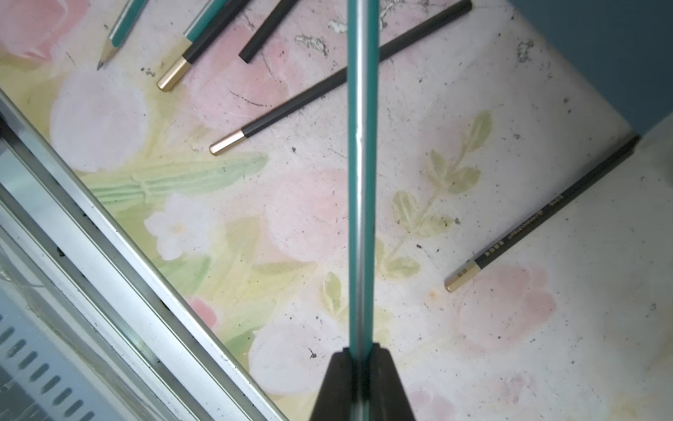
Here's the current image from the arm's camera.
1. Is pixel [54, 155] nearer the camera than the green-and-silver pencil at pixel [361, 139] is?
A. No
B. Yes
A
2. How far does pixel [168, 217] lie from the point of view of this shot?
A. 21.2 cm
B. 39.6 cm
A
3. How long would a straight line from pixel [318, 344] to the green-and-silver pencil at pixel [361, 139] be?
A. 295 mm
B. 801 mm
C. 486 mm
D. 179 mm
D
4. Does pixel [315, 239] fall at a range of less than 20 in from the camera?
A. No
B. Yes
B
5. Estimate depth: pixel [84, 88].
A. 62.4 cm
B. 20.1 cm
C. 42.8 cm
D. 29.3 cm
B
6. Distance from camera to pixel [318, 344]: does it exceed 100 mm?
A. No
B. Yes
B
